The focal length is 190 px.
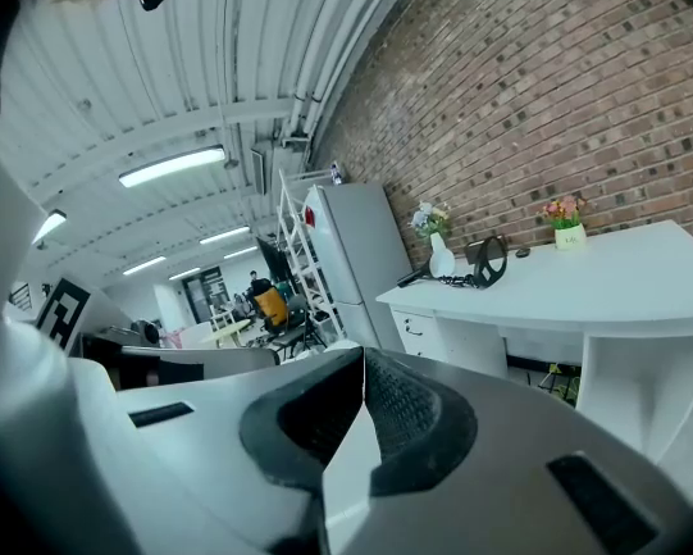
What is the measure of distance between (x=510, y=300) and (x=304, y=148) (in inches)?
102.33

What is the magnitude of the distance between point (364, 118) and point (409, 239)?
42.36 inches

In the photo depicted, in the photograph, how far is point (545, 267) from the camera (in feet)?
1.435

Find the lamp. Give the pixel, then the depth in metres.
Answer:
[481, 262], 0.522 metres

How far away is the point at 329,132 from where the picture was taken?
5.941 ft

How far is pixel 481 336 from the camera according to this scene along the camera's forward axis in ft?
2.613

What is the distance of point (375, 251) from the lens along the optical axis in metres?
1.306

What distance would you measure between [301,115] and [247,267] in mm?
3649

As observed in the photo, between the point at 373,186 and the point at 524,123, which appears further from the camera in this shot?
the point at 373,186

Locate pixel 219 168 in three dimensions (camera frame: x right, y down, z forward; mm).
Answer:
(-1915, -1546, 2358)

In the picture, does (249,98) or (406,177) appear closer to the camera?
(406,177)

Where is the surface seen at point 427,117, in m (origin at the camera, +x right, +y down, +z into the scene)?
(0.455, -0.927, 0.843)

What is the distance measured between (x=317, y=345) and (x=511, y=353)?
76.78 inches

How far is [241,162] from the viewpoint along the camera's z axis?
7.934ft

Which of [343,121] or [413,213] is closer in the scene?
[413,213]

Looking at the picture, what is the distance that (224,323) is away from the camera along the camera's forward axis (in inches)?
195.62

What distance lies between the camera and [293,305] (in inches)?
93.53

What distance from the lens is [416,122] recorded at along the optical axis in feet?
3.009
